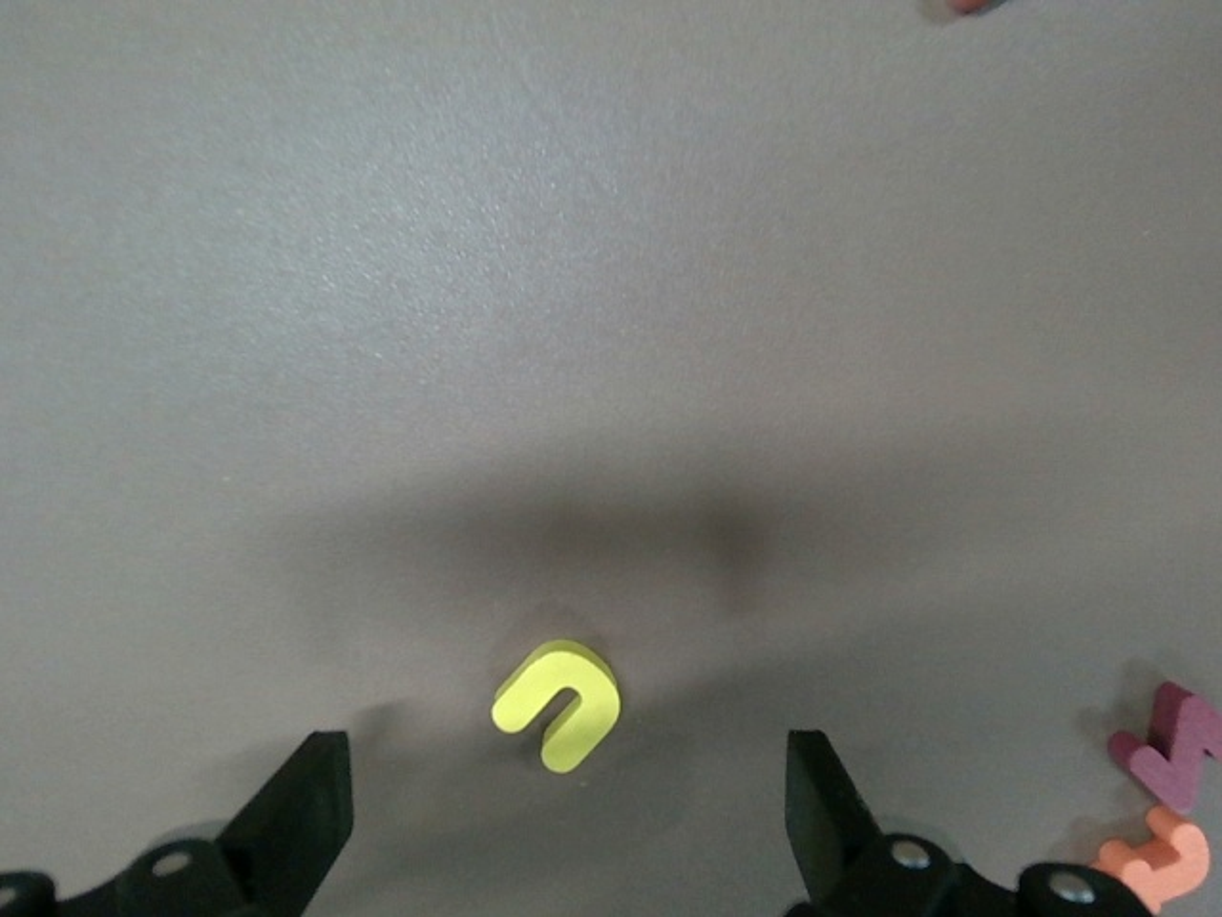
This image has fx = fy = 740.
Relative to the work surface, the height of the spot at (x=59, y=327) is zero centimetres.
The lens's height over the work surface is sixteen centimetres.
